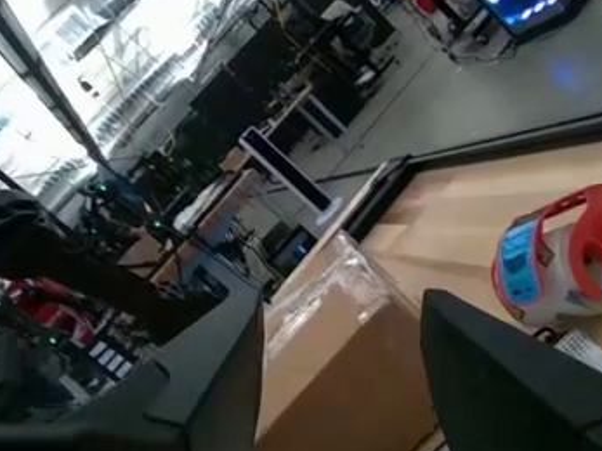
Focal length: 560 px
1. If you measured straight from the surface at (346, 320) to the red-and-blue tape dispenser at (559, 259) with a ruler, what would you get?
The segment joining the surface at (346, 320) and the red-and-blue tape dispenser at (559, 259) has a length of 5.7 inches.
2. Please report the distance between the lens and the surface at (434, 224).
The estimated depth of the surface at (434, 224) from the camera is 25.3 inches.
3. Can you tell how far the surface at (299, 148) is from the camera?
The surface at (299, 148) lies at roughly 183.7 inches from the camera.
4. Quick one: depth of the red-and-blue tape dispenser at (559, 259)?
The camera sees the red-and-blue tape dispenser at (559, 259) at a depth of 13.4 inches.
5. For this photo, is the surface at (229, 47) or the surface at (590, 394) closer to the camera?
Comparing the surface at (229, 47) and the surface at (590, 394), the smaller distance from the camera belongs to the surface at (590, 394).
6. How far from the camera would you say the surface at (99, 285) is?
The surface at (99, 285) sits 25.1 inches from the camera.
